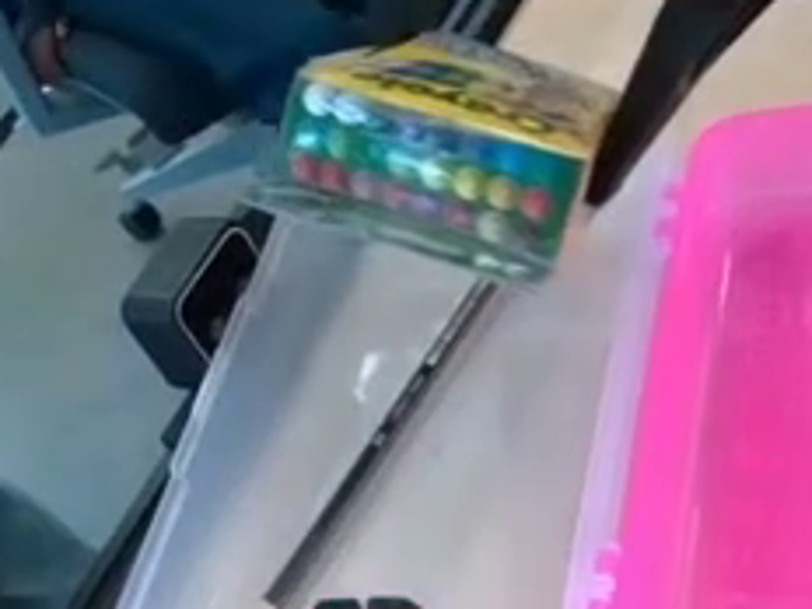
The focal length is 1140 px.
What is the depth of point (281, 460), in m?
0.39
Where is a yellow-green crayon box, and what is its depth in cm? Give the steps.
Position in the image: (439, 131)
Opposite edges: (293, 99), (580, 188)
Apparent size = sqrt((580 - 293)^2 + (188 - 99)^2) = 300 px
Physical size ≈ 6.9 cm
Depth = focal length * physical size / apparent size = 1140 * 6.9 / 300 = 26.2 cm
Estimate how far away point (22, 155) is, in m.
2.21
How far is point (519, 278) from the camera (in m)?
0.26
